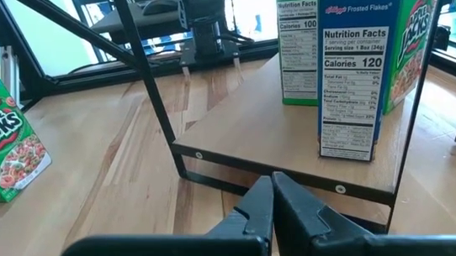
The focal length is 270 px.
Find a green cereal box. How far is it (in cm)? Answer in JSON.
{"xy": [10, 156], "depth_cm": 29.8}
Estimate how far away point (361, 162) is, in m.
0.210
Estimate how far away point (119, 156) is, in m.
0.345
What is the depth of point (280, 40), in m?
0.266
